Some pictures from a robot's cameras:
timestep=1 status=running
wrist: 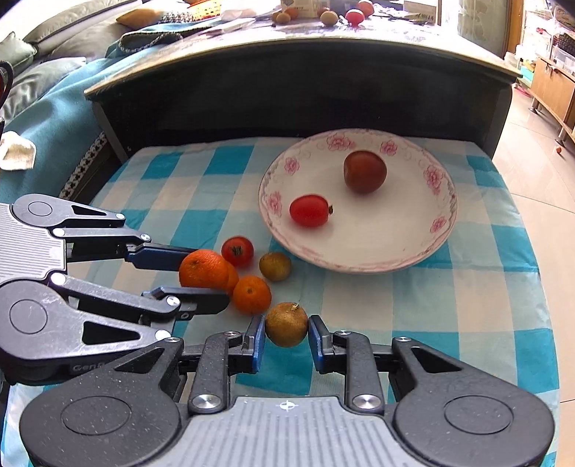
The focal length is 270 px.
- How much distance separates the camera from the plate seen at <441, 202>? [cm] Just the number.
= 21.9
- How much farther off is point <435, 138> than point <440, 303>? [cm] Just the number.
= 11.4
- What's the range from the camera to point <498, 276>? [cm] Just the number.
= 18.7
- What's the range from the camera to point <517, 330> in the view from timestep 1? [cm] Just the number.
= 15.4
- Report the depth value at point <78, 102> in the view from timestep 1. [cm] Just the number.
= 35.0
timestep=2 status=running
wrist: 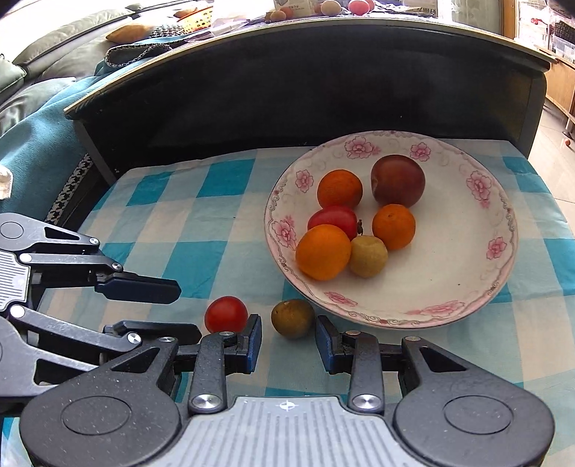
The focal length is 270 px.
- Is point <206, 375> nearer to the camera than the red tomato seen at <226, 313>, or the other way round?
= point <206, 375>
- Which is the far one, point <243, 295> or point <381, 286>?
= point <243, 295>
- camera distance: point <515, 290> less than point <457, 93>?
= yes
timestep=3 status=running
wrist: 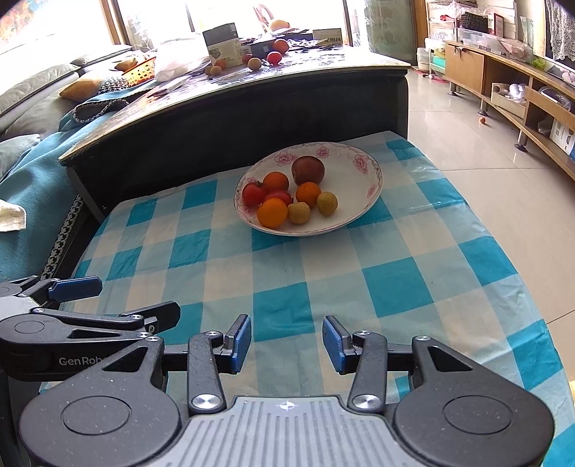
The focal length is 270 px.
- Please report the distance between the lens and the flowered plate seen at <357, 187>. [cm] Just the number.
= 32.7
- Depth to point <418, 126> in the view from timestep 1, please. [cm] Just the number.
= 29.6
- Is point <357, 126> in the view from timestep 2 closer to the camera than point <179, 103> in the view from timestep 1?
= yes
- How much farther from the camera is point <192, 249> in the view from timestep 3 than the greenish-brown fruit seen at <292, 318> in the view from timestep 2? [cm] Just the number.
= 17.9
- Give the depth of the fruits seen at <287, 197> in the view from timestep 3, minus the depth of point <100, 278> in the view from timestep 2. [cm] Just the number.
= 18.1
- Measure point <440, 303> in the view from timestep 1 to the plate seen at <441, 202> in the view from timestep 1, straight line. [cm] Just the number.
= 9.1
